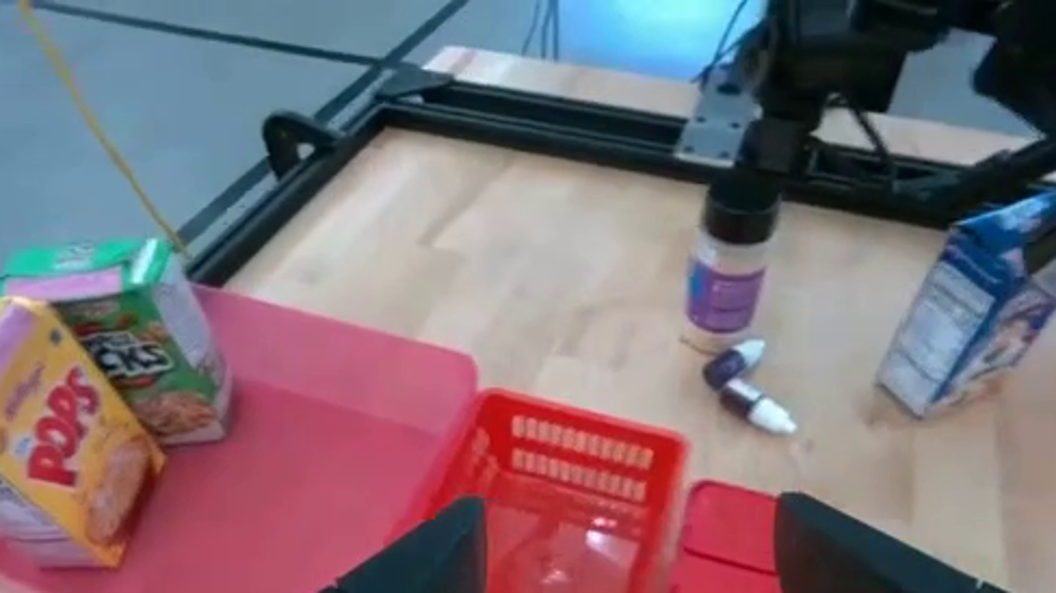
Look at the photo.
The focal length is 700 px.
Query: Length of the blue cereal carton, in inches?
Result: 5.4 inches
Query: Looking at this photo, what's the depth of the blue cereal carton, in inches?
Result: 14.3 inches
